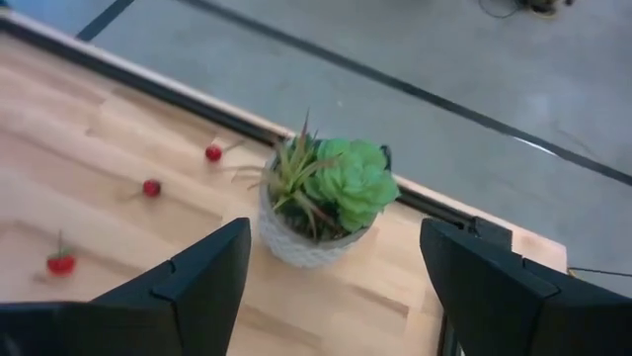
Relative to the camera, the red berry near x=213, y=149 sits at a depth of 0.455 m.
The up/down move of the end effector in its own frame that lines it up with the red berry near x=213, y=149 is 0.069 m down.
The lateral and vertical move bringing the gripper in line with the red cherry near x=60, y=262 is 0.299 m left and 0.163 m down.
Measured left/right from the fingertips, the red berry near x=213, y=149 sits 0.153 m left.
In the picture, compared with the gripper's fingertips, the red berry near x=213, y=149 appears higher.
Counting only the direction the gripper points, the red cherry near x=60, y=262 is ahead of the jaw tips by 0.208 m.
